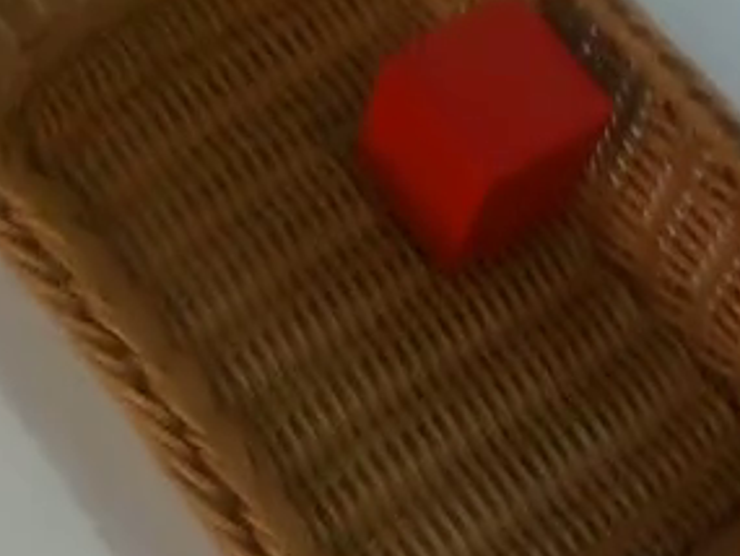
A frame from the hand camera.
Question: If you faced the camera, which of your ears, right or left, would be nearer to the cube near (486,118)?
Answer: left

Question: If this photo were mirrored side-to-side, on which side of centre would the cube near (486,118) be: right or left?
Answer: left

